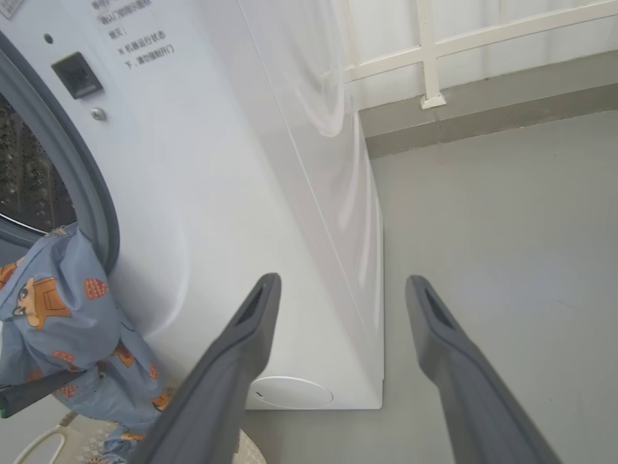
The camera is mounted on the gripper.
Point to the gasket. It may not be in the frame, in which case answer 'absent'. 86,187
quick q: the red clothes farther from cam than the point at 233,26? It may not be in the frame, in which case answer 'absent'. absent
